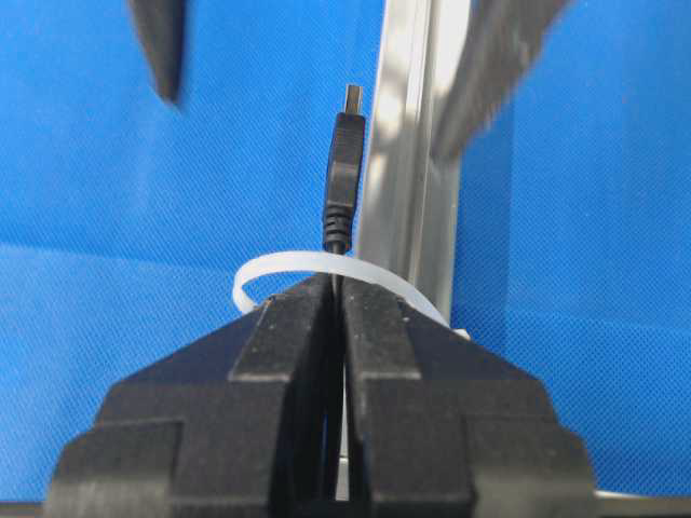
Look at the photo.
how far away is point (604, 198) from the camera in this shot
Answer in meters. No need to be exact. 0.25
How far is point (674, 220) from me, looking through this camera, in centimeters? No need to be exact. 25
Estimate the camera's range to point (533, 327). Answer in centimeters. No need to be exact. 23
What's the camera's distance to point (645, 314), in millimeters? 234
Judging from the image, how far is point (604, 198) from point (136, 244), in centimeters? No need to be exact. 17
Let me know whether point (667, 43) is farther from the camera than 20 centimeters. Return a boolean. True
